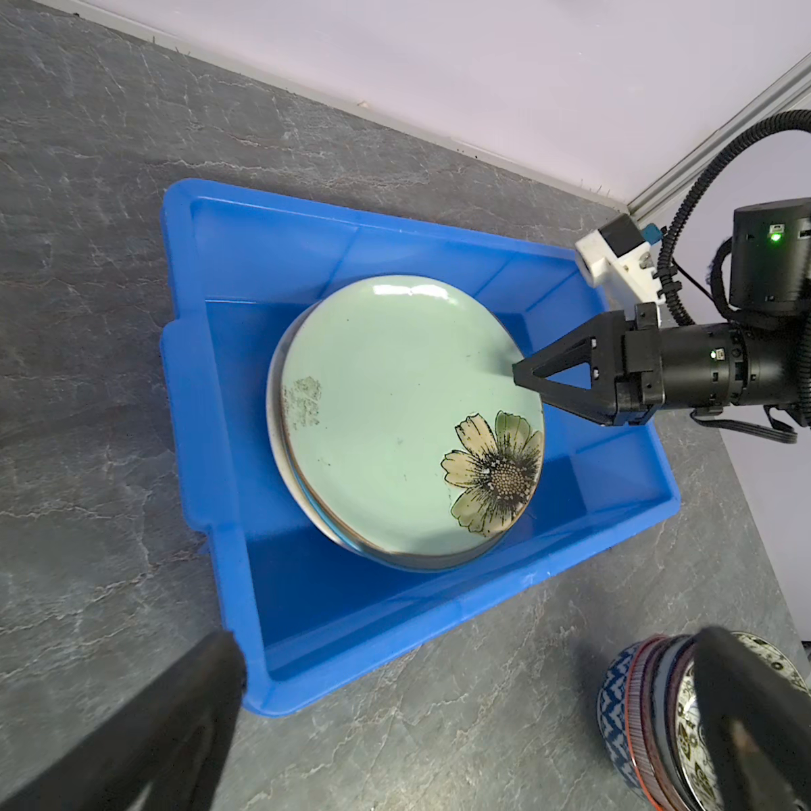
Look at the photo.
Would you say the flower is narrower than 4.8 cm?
no
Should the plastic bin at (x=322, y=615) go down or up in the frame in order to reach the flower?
up
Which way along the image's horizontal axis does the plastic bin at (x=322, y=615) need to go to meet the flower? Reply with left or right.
right
